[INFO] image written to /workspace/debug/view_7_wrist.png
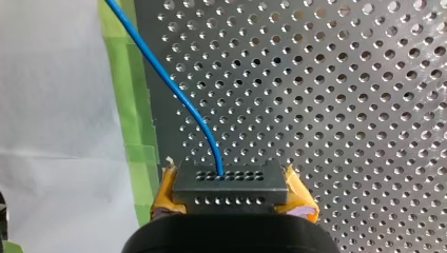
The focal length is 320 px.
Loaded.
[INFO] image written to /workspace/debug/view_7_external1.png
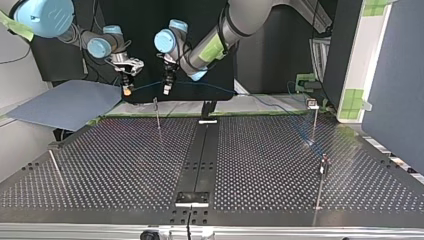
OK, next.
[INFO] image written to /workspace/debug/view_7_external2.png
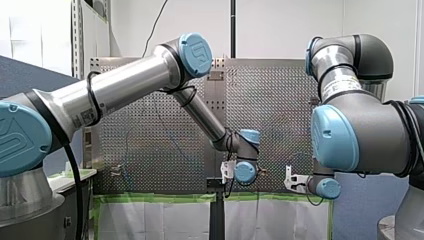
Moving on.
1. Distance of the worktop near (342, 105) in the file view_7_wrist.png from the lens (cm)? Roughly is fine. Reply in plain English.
The distance between the lens and the worktop near (342, 105) in the file view_7_wrist.png is 32 cm.
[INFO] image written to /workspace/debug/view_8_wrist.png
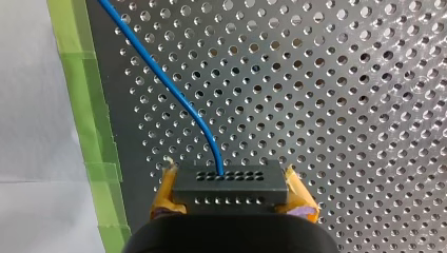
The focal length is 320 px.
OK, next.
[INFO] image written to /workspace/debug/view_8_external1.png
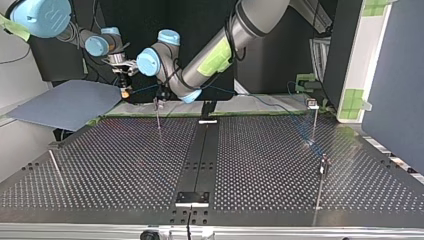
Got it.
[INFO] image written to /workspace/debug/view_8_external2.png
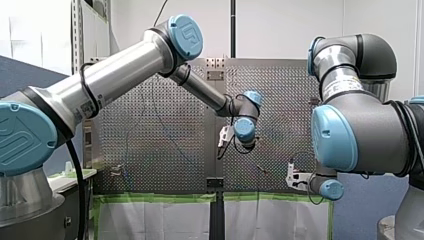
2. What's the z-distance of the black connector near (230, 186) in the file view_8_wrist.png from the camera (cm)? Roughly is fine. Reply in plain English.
The picture puts the black connector near (230, 186) in the file view_8_wrist.png at a depth of 12 cm.
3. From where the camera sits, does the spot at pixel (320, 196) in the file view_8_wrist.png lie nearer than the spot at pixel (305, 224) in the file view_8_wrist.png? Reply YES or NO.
NO
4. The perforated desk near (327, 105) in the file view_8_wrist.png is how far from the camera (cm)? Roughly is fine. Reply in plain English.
The depth of the perforated desk near (327, 105) in the file view_8_wrist.png is 32 cm.
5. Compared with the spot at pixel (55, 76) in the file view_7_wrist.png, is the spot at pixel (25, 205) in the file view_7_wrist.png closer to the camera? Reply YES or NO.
NO
